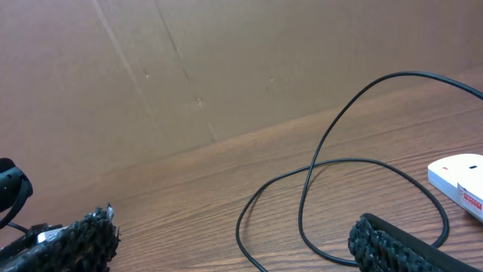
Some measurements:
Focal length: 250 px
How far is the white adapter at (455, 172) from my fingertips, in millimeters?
309

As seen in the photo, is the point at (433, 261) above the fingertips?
no

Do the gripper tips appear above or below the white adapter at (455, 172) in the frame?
below

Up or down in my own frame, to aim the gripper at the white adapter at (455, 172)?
down

